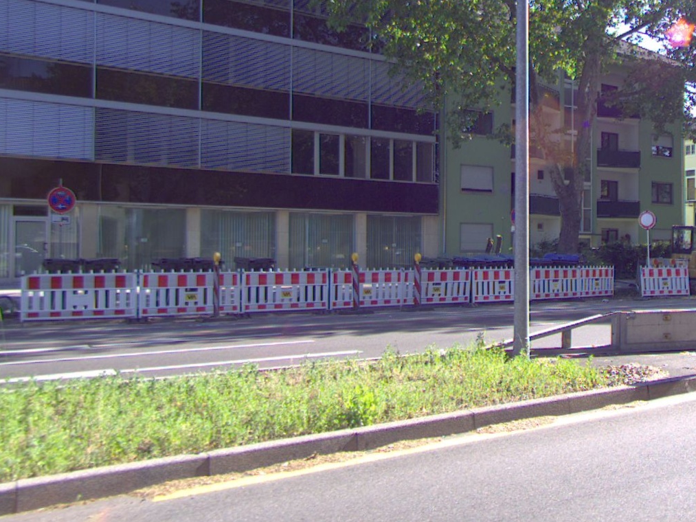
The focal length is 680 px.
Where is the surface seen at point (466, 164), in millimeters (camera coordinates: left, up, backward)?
(-5883, 4601, -32887)

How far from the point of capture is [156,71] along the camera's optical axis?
26.3 m

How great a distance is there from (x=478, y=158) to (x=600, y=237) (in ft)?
23.8

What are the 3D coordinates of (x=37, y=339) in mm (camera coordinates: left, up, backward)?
(4863, -1178, -11732)

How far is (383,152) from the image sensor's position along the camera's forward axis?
36.5 meters

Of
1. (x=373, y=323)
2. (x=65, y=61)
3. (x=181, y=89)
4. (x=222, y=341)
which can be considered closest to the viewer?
(x=222, y=341)

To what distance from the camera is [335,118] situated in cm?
2931

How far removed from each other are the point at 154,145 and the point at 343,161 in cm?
1237

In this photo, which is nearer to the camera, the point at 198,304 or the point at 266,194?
the point at 198,304

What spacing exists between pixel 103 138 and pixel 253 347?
973 inches

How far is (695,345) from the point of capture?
8.64 meters

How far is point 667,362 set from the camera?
7364 millimetres

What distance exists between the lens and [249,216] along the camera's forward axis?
94.7ft

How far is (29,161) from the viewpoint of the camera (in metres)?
24.7

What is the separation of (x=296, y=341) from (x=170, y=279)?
633cm

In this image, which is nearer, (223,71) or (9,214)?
(9,214)

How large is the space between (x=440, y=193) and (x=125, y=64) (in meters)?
14.4

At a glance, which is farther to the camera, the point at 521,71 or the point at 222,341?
the point at 222,341

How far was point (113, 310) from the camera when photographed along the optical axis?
15356 millimetres

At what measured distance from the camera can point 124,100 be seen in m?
25.6

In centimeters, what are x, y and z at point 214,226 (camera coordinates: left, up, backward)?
(523, 136, -2826)

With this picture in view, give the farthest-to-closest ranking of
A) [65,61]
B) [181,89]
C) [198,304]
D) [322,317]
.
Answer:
[181,89], [65,61], [198,304], [322,317]

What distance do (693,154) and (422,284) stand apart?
42390 millimetres
